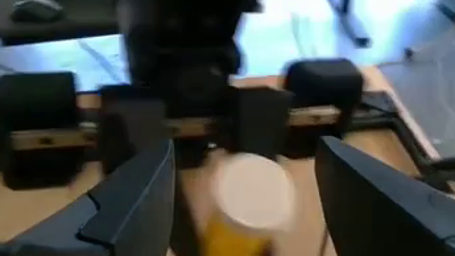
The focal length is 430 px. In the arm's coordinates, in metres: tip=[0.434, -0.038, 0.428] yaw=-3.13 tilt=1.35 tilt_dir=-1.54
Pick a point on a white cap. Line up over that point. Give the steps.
White cap: pixel (253, 194)
Where the gripper would land: (252, 235)
Offset right in the picture ≈ 0.001 m
Offset up in the picture ≈ 0.013 m
Picture right, in the arm's axes = (cos(yaw), sin(yaw)) = (cos(-3.13), sin(-3.13)) = (-1.000, -0.012)
Picture up, in the arm's axes = (-sin(yaw), cos(yaw)) = (0.012, -1.000)
Move = offset right * picture right + offset up * picture up = 0.001 * (-1.000, -0.012) + 0.013 * (0.012, -1.000) = (-0.001, -0.013) m
New position = tip + move = (0.434, -0.038) + (-0.001, -0.013) = (0.433, -0.051) m
Distance to move = sqrt((-0.001)^2 + (-0.013)^2) = 0.013 m
Lined up before moving (within 0.02 m)? 0.013 < 0.02, so yes
